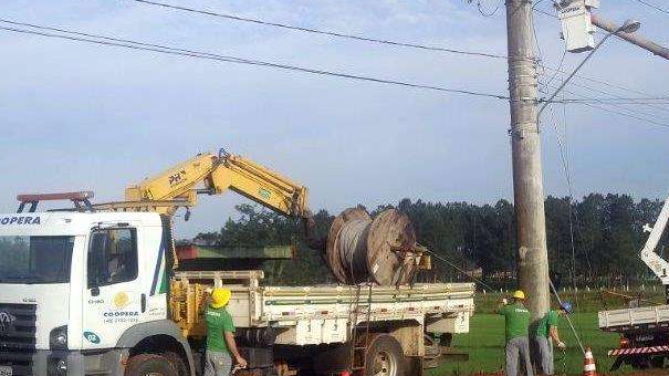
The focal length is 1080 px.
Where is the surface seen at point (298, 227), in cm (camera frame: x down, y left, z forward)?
(77, 72, 2127)

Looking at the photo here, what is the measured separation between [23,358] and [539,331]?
10.9 metres

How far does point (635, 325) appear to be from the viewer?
23.6m

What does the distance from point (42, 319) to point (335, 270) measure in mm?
6282

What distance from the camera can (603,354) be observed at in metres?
31.0

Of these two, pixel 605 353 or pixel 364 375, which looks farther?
pixel 605 353

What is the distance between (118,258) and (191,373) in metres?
1.89

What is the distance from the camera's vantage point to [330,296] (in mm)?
16488

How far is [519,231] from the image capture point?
22.0m

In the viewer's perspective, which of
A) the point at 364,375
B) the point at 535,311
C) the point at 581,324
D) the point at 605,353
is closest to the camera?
the point at 364,375

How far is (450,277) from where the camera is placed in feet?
262

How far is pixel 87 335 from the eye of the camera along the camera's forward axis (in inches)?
523

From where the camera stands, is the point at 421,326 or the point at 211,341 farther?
the point at 421,326

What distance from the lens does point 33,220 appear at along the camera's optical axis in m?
13.7

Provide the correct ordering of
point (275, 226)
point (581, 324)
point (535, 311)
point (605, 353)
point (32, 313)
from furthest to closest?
point (581, 324) → point (275, 226) → point (605, 353) → point (535, 311) → point (32, 313)

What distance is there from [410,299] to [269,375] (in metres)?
3.29

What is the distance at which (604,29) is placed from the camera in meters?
23.9

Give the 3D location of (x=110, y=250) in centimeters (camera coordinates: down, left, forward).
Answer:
(80, 287, 1377)

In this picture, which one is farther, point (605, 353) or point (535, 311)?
point (605, 353)

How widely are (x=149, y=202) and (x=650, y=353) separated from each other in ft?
41.8

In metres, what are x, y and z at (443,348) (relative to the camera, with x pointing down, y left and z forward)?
(2.89, -1.97, 19.50)

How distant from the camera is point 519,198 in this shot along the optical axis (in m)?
21.9

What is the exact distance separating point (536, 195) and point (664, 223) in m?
5.80
